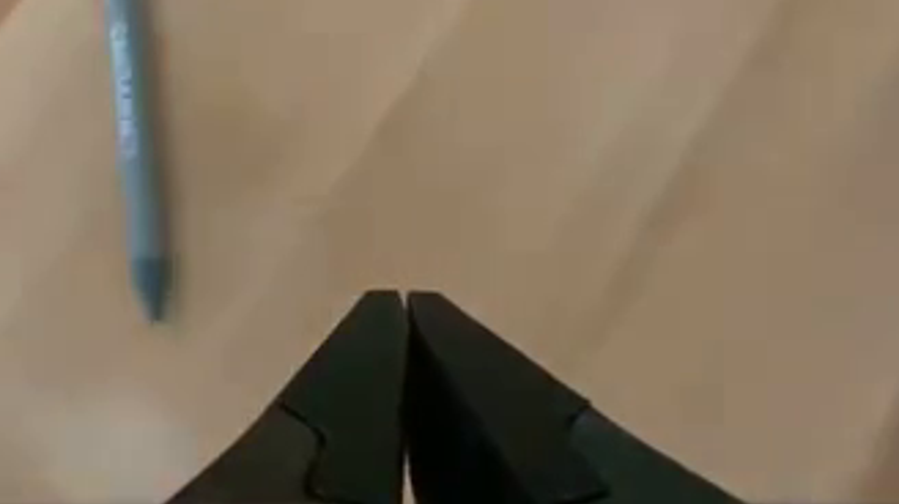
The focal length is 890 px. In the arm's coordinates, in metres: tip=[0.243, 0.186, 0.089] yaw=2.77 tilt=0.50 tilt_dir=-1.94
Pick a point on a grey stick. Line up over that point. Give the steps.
Grey stick: at (132, 206)
Spot straight below the gripper: (381, 330)
Gap right in the image ≈ -0.058 m
Gap up in the image ≈ 0.029 m
Image right, in the arm's axes = (cos(yaw), sin(yaw)) = (cos(2.77), sin(2.77)) = (-0.932, 0.363)
Image up, in the arm's axes = (-sin(yaw), cos(yaw)) = (-0.363, -0.932)
Move = gap right * image right + gap up * image up = -0.058 * (-0.932, 0.363) + 0.029 * (-0.363, -0.932) = (0.044, -0.048) m
New position = tip + move = (0.243, 0.186) + (0.044, -0.048) = (0.287, 0.138) m
Distance to move = sqrt(0.044^2 + (-0.048)^2) = 0.065 m
Lined up already (within 0.02 m)? 0.065 >= 0.02, so no
